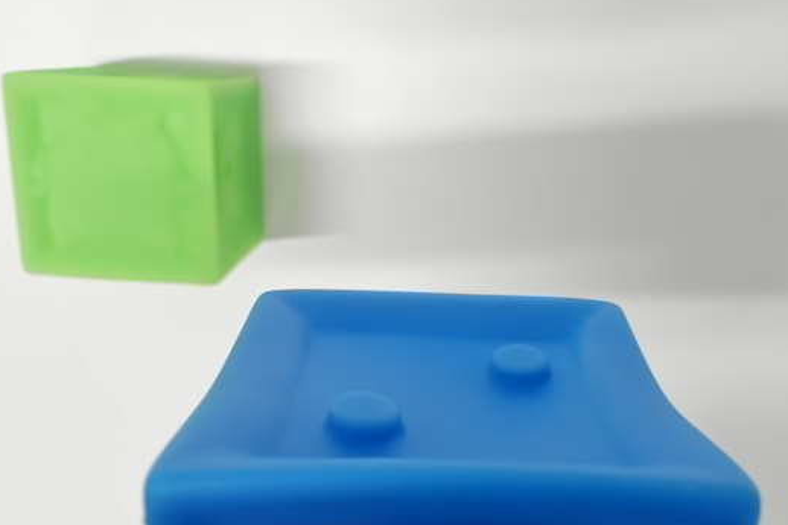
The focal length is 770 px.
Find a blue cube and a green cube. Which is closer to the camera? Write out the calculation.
Blue cube: at (537, 518), depth ~ 7.2 cm
Green cube: at (137, 157), depth ~ 20.6 cm
Compare the depths: 7.2 < 20.6
Closer: blue cube
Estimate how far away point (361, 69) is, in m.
0.249
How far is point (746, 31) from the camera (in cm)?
24.5
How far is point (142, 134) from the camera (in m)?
0.204
